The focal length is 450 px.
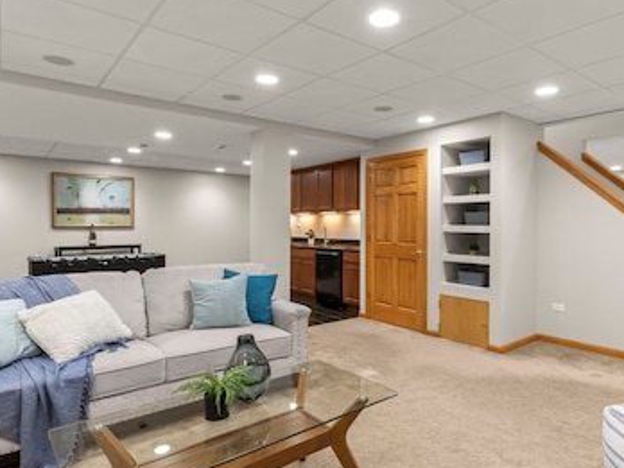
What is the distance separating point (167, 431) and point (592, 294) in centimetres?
436

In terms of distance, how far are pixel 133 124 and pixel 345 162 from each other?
11.5ft

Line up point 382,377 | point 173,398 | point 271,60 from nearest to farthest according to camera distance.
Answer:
point 173,398 → point 271,60 → point 382,377

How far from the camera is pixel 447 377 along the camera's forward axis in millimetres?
3787

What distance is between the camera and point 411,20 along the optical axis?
250 cm

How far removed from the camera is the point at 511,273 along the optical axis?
466 cm

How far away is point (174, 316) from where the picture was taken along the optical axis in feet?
11.5

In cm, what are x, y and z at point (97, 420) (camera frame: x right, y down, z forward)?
(-95, 83, 209)

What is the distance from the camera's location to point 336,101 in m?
4.17

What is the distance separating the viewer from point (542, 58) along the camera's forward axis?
2.99m

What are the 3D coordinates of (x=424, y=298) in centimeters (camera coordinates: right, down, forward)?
(138, 78, 534)

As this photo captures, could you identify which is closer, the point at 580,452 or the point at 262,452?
the point at 262,452

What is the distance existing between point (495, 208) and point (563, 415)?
2.21 m

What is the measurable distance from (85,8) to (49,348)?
6.27 feet

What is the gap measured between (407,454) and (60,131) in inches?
203

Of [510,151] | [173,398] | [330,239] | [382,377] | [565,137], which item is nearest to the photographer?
[173,398]

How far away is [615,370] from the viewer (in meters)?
3.91

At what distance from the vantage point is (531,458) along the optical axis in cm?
246

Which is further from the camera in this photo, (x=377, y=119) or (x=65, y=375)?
(x=377, y=119)

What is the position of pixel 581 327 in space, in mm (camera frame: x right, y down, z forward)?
(2876, 986, 4580)

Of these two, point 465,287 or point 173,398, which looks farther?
point 465,287

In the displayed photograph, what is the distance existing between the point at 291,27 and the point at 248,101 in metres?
1.66

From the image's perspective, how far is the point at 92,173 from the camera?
26.7 ft
